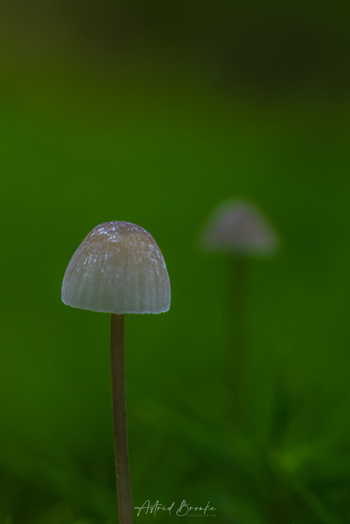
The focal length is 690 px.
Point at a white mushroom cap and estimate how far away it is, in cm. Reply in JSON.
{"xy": [117, 272], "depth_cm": 10.1}
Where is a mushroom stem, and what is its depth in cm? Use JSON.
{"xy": [119, 420], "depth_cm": 10.0}
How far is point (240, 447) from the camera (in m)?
0.14
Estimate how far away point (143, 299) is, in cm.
10.0
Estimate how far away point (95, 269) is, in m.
0.10
